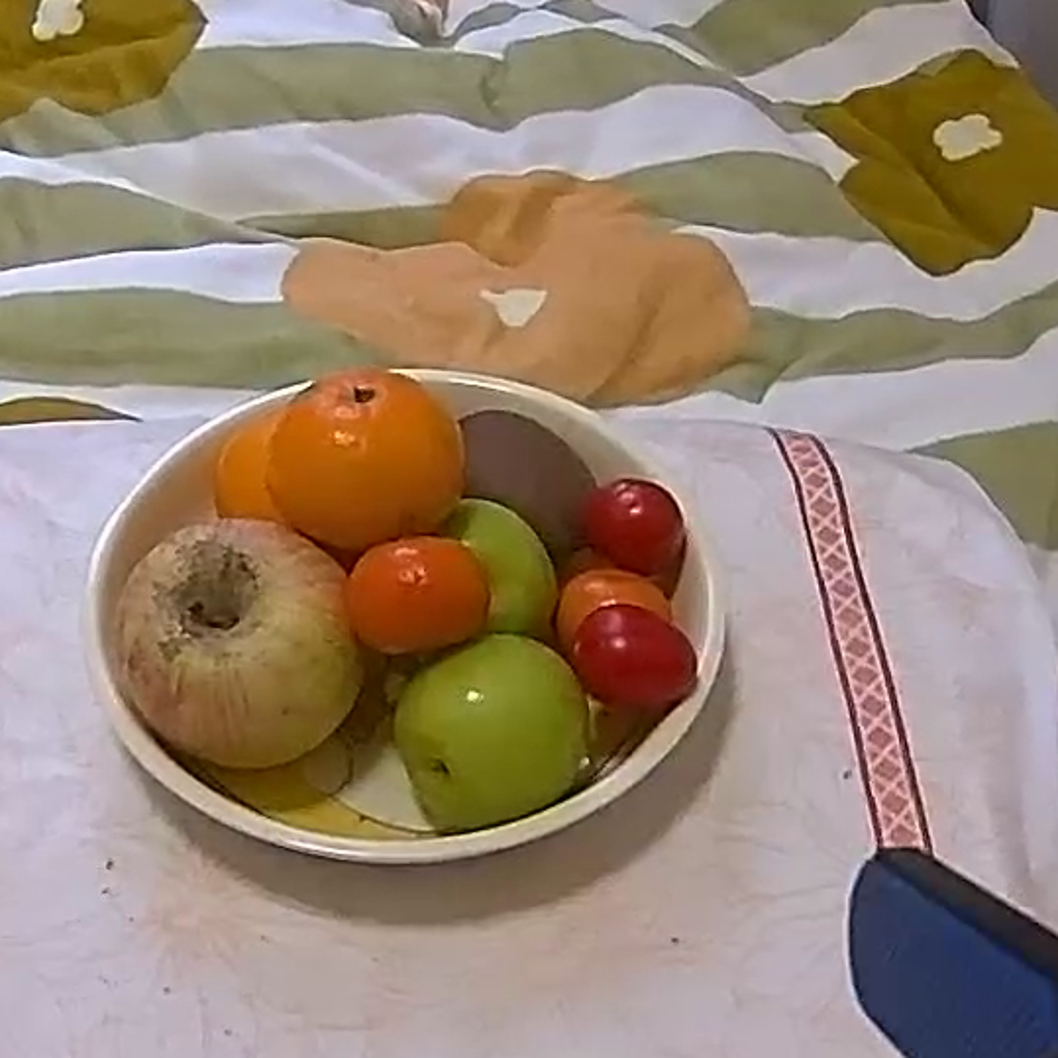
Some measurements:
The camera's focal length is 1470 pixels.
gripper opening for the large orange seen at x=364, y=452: 57 millimetres
